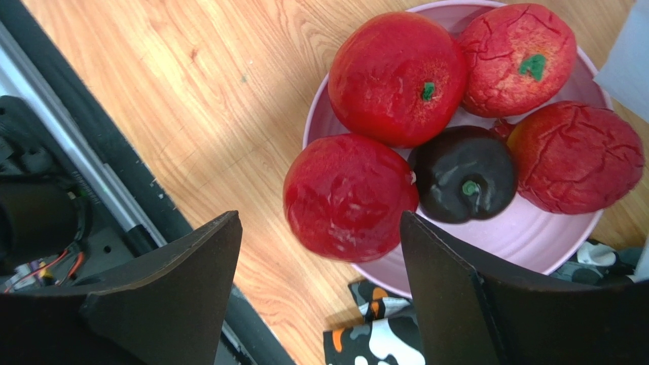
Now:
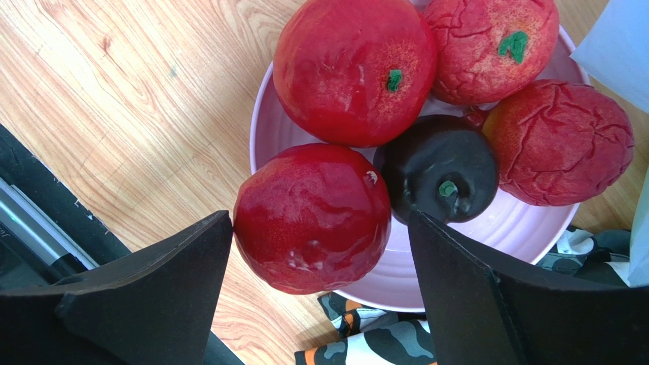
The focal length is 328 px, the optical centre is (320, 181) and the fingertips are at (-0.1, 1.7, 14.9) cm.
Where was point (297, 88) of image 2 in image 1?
[348, 95]
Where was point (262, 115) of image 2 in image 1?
[316, 116]
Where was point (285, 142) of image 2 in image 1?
[333, 139]
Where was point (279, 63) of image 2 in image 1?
[334, 75]
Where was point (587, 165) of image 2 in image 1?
[596, 178]
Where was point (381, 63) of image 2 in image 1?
[417, 76]
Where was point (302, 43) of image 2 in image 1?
[354, 59]
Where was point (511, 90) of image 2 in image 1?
[534, 106]
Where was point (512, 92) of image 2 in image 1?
[536, 108]
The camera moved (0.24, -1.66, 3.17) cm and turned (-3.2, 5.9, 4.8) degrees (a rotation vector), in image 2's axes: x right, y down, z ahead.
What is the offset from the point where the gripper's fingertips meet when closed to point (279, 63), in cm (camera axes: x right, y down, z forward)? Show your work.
Same point in image 1: (334, 75)
Lens distortion: small
Without the rotation = (334, 75) rotated by (3.2, -5.9, -4.8) degrees = (290, 55)
Shift in x = 290 - 279 = 11 px
Pixels from centre = 290 - 320 = -30 px
Depth = (focal length × move right - pixels from centre × move ahead) / shift = (328 × 0.24 - (-30) × 3.17) / 11 = (78.72 - (-95.1)) / 11 = 173.82 / 11 = 15.8 cm
Right of the camera = (x - centre x) × depth / focal length = (279 - 320) × 15.8 / 328 = -2.0 cm
Down from the camera = (y - centre y) × depth / focal length = (63 - 181) × 15.8 / 328 = -5.7 cm
From the fingertips = (right, down, depth) - fingertips = (-2.0, -5.7, 15.8) - (-0.1, 1.7, 14.9) = (-1.9, -7.4, 0.9) cm
Would closing now pinch that exact spot? no
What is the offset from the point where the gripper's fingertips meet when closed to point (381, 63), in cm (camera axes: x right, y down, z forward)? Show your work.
Same point in image 1: (417, 76)
Lens distortion: small
Without the rotation = (417, 76) rotated by (3.2, -5.9, -4.8) degrees = (373, 52)
Shift in y = 52 - 63 = -11 px
Pixels from centre = 52 - 181 = -129 px
Depth = (focal length × move down - pixels from centre × move ahead) / shift = (328 × (-1.66) - (-129) × 3.17) / (-11) = (-544.48 - (-408.93)) / (-11) = -135.55 / (-11) = 12.3 cm
Right of the camera = (x - centre x) × depth / focal length = (381 - 320) × 12.3 / 328 = 2.3 cm
Down from the camera = (y - centre y) × depth / focal length = (63 - 181) × 12.3 / 328 = -4.4 cm
From the fingertips = (right, down, depth) - fingertips = (2.3, -4.4, 12.3) - (-0.1, 1.7, 14.9) = (2.4, -6.1, -2.6) cm
Would closing now pinch that exact spot? no
